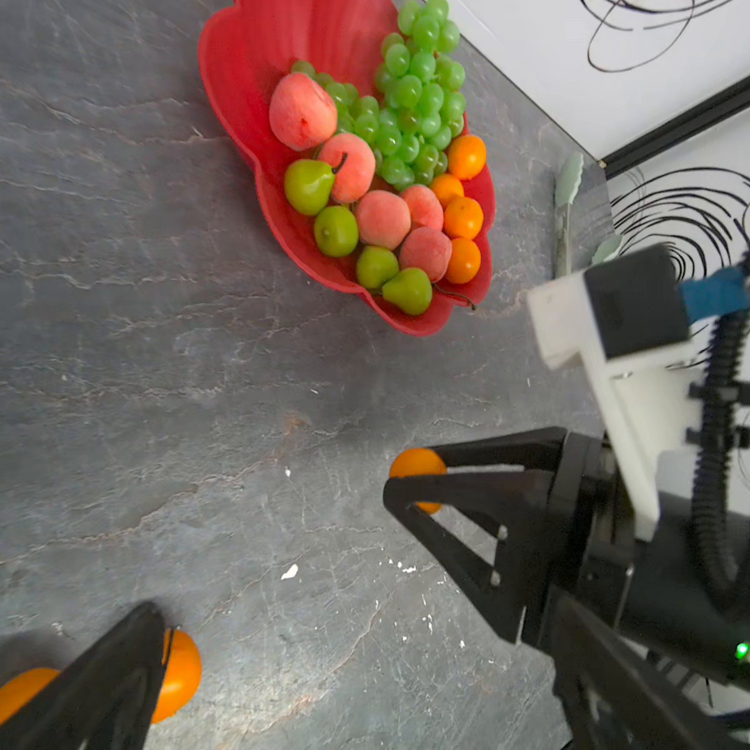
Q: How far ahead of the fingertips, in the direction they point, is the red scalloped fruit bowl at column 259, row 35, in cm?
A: 26.2 cm in the pointing direction.
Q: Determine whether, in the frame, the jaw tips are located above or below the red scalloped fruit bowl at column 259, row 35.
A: The jaw tips appear below the red scalloped fruit bowl at column 259, row 35 in the frame.
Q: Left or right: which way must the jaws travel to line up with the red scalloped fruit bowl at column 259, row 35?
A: Left.
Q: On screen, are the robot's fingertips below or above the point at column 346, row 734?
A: The robot's fingertips appear above the point at column 346, row 734 in the picture.
